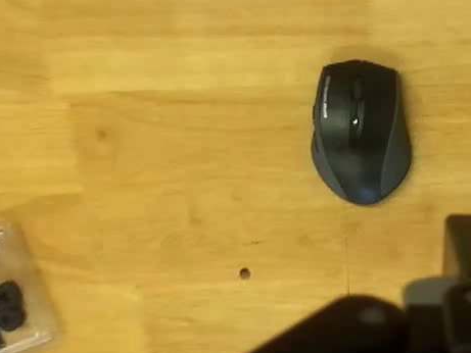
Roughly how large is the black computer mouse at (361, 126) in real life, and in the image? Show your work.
Physical size ≈ 10.3 cm
Edges: (361, 60), (361, 204)
Size in pixels = 204 - 60 = 144 px
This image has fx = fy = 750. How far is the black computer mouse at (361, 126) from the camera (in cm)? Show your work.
Depth = focal length * physical size / size in pixels = 750 * 10.3 / 144 = 53.6 cm
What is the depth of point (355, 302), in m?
0.123
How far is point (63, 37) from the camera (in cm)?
55.8
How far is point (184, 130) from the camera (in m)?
0.563
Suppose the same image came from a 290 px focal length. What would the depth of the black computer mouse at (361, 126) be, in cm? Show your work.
Depth = focal length * physical size / size in pixels = 290 * 10.3 / 144 = 20.7 cm
